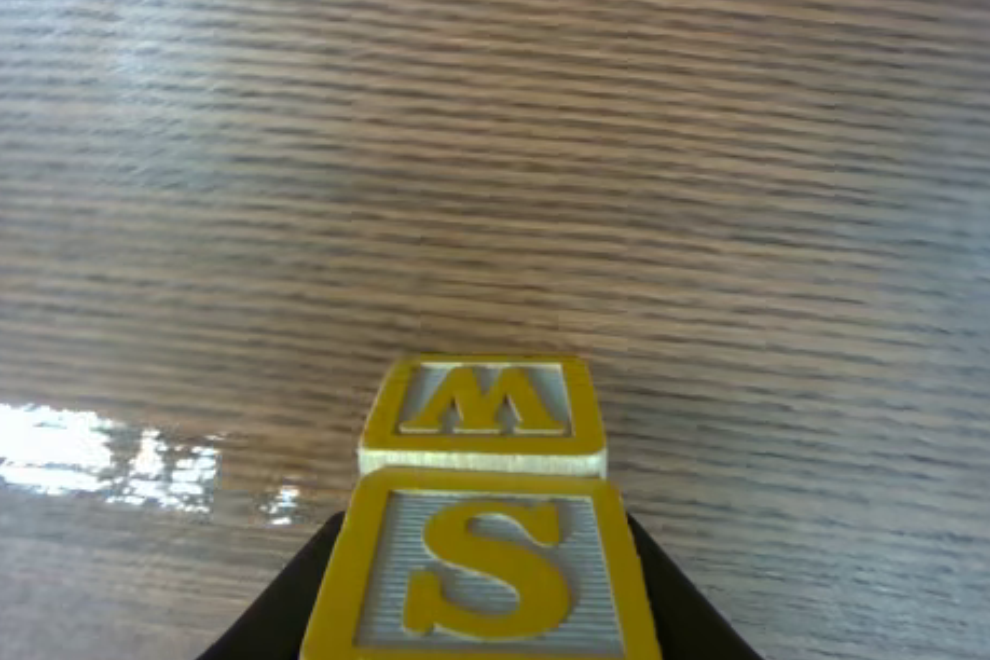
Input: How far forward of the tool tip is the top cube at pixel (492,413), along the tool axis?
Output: About 6mm along the axis.
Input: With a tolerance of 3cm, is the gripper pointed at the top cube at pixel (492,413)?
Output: yep
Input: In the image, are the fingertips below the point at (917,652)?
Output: Nope.
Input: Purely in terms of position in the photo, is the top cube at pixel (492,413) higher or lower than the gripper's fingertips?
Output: In the photo, the top cube at pixel (492,413) appears higher than the gripper's fingertips.
